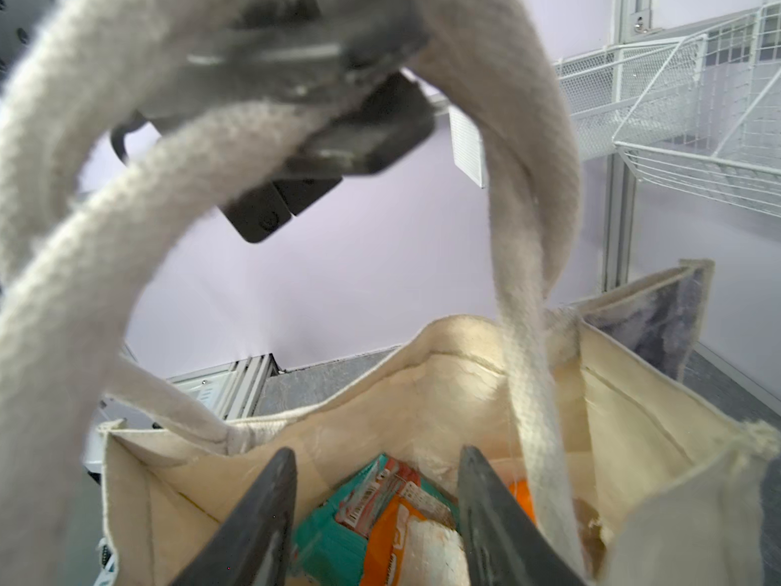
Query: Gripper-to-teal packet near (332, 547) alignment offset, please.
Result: 3.3 cm left, 21.8 cm down
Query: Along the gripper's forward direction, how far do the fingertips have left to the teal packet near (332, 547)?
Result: 8.8 cm
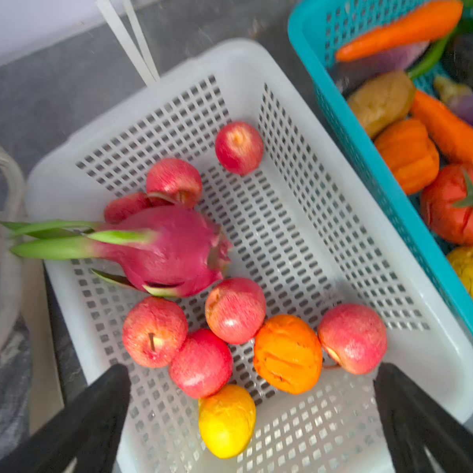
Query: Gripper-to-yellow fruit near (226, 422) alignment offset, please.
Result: 2.1 cm left, 16.4 cm down
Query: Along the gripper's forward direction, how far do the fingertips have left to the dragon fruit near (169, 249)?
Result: 13.8 cm
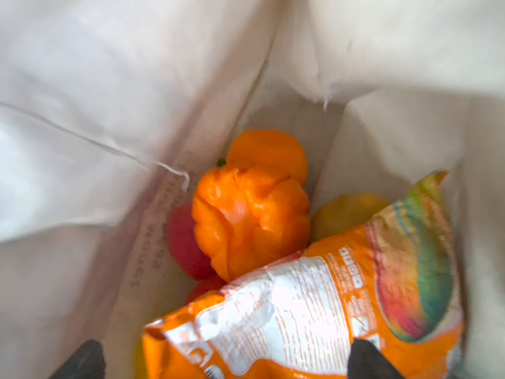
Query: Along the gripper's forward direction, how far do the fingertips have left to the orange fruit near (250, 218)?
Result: 9.2 cm
